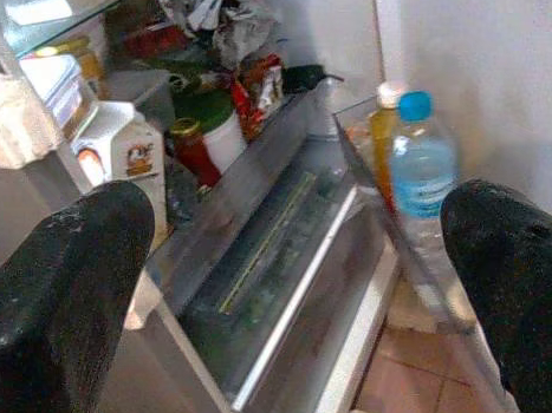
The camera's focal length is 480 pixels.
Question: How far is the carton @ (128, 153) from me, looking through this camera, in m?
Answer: Approximately 0.501 m.

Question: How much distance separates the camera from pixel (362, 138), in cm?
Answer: About 68.8 cm from the camera.

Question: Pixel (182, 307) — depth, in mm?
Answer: Close to 631 mm.

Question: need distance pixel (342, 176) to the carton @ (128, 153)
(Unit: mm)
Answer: Around 415 mm, point to point.

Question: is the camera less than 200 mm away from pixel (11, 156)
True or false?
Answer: false

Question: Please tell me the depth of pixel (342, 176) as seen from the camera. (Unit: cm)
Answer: That's 82.0 cm.

